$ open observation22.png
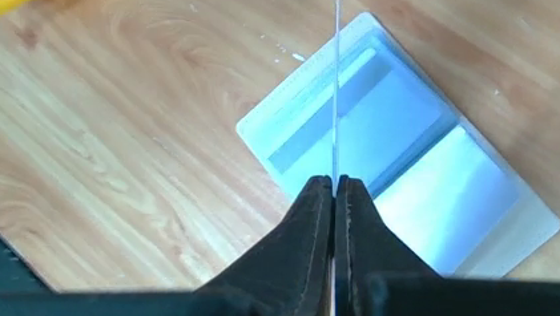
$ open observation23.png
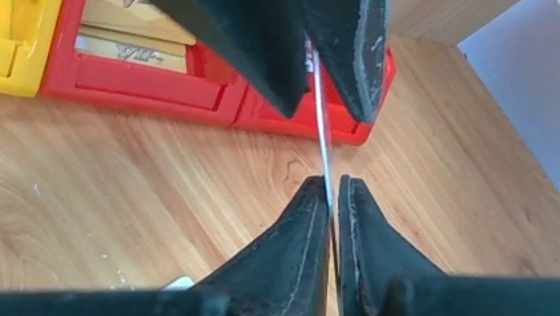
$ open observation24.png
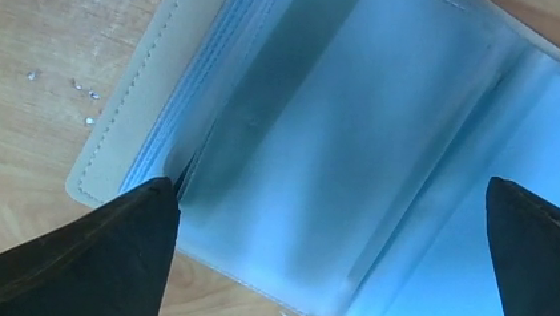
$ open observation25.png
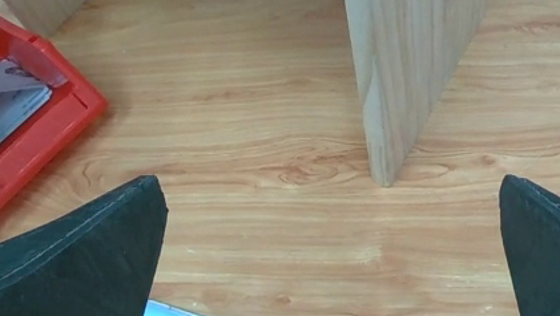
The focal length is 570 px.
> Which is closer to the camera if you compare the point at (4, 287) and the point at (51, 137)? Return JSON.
{"value": "point at (4, 287)"}
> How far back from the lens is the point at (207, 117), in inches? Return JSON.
{"value_in": 19.6}
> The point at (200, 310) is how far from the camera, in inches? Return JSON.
{"value_in": 16.1}
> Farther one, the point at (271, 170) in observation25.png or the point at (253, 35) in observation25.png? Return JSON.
{"value": "point at (253, 35) in observation25.png"}
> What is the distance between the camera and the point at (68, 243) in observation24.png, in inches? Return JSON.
{"value_in": 4.1}
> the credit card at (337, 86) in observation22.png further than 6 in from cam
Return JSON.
{"value": true}
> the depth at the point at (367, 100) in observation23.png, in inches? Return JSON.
{"value_in": 5.8}
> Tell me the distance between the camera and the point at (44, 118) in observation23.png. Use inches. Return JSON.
{"value_in": 13.6}
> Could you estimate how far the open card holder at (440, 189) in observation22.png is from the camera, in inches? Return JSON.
{"value_in": 11.4}
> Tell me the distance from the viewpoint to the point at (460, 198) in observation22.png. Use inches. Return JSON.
{"value_in": 11.2}
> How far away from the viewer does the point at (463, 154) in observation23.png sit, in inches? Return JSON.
{"value_in": 23.0}
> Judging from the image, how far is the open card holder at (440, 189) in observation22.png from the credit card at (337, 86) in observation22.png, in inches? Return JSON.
{"value_in": 3.1}
